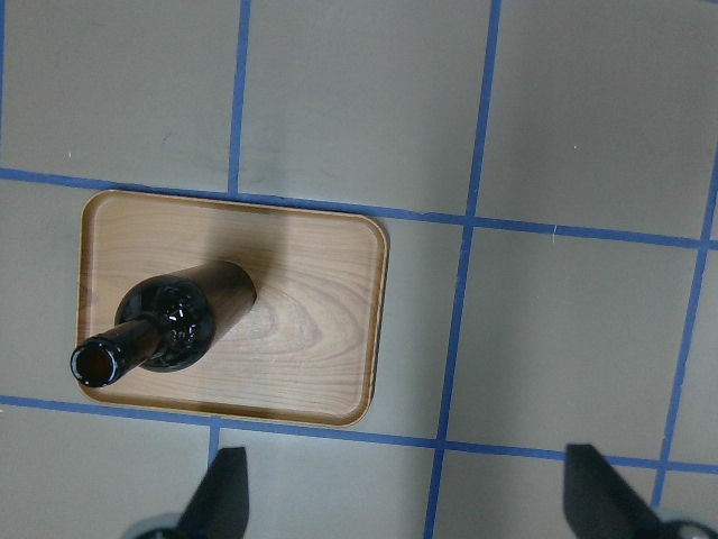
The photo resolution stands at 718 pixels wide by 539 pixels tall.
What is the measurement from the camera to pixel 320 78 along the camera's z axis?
0.512 m

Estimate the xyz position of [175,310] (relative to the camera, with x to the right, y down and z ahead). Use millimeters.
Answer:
(-133, 30, 367)

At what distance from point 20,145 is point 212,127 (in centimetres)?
19.5

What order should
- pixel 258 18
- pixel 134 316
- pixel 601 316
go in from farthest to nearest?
pixel 601 316, pixel 258 18, pixel 134 316

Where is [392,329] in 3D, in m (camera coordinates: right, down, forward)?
(0.029, 0.064, 0.542)

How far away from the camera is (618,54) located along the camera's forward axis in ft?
1.666

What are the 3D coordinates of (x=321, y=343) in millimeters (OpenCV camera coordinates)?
(-45, 78, 543)

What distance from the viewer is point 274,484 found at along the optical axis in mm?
563

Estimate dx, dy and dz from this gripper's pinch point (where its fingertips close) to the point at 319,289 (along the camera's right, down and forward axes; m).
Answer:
(-0.058, -0.037, 0.376)

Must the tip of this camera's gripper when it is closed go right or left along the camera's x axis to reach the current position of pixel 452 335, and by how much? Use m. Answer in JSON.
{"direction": "right", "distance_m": 0.081}

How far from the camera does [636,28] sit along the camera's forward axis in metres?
0.505

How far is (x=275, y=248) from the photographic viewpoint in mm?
532

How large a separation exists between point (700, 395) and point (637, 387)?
69 mm

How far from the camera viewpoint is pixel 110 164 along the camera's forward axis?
1.715 feet

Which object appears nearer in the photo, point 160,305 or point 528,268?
point 160,305

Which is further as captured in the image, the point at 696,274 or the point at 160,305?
the point at 696,274

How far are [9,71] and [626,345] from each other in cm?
68.6

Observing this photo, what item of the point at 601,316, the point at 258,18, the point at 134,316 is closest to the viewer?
the point at 134,316

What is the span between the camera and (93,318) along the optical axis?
1.771 feet

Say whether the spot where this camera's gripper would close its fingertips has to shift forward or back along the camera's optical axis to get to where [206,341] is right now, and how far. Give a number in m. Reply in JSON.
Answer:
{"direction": "forward", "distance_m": 0.220}

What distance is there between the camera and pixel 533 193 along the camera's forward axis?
1.721 ft

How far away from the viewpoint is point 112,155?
52.2 centimetres

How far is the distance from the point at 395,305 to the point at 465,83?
0.764 feet

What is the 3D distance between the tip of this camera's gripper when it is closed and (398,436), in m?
0.414

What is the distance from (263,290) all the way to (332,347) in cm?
9.4

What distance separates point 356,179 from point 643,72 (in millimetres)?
302

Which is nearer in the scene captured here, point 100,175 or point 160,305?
point 160,305
